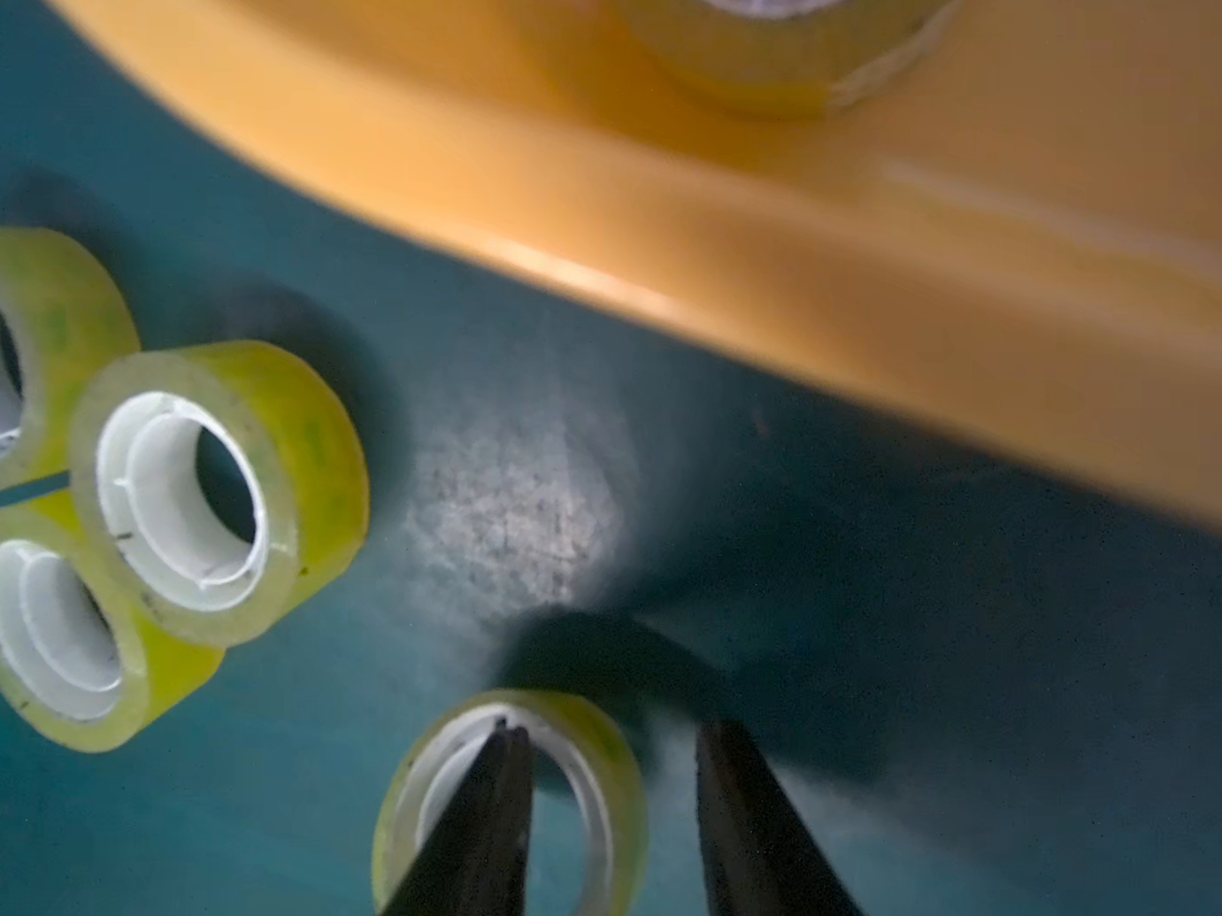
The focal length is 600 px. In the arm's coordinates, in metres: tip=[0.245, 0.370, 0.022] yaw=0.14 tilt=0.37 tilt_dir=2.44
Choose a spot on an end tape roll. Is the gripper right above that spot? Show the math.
End tape roll: at (87, 669)
Spot straight below the gripper: (602, 782)
Gap right in the picture ~ -0.108 m
Gap up in the picture ~ 0.002 m
Picture right, in the arm's axes = (cos(yaw), sin(yaw)) = (cos(0.14), sin(0.14)) = (0.990, 0.140)
Picture up, in the arm's axes = (-sin(yaw), cos(yaw)) = (-0.140, 0.990)
Move = gap right * picture right + gap up * picture up = -0.108 * (0.990, 0.140) + 0.002 * (-0.140, 0.990) = (-0.107, -0.013) m
New position = tip + move = (0.245, 0.370) + (-0.107, -0.013) = (0.138, 0.357) m
Distance to move = sqrt((-0.107)**2 + (-0.013)**2) = 0.108 m
Lined up (within 0.02 m)? 0.108 >= 0.02, so no
